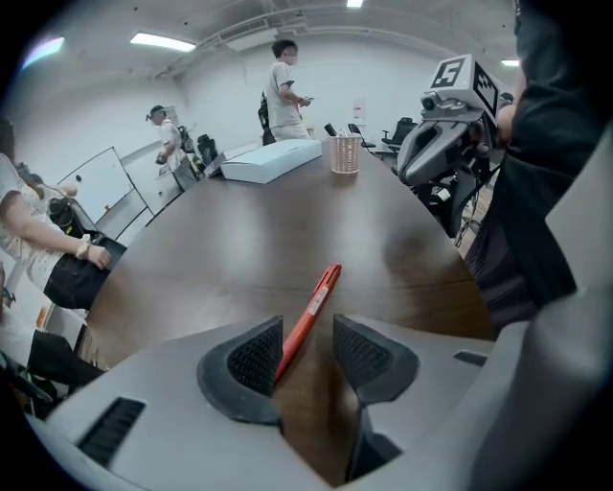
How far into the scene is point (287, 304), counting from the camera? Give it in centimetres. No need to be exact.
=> Roughly 15 centimetres.
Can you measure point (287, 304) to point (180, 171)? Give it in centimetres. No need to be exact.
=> Roughly 254 centimetres.
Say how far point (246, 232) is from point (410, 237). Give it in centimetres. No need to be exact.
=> Roughly 26 centimetres.
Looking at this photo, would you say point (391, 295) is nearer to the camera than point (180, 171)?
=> Yep.
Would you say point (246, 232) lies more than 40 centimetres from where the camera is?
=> Nope.
